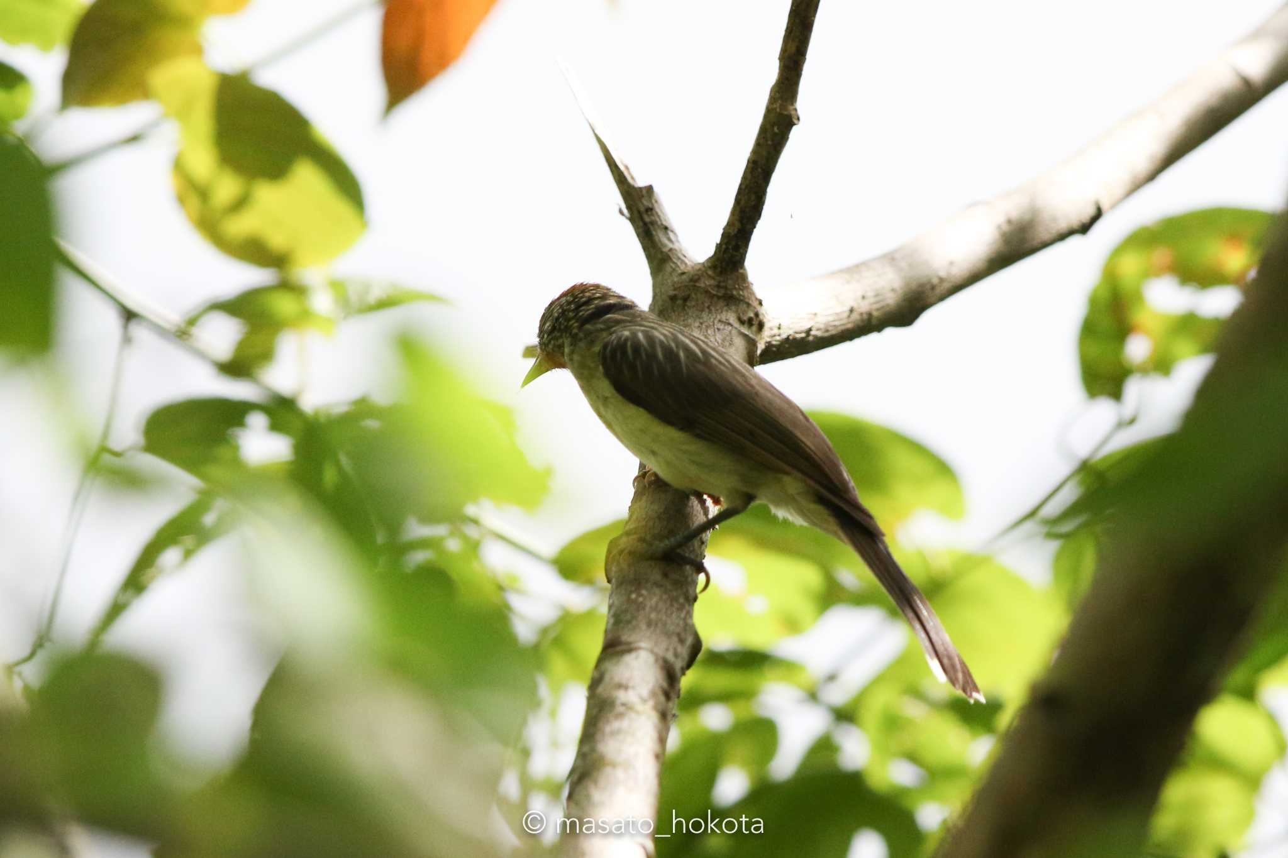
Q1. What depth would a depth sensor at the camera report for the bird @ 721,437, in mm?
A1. 511

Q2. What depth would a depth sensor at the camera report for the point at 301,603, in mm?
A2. 204

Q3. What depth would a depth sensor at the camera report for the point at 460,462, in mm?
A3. 225

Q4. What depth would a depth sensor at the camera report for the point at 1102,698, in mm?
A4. 207

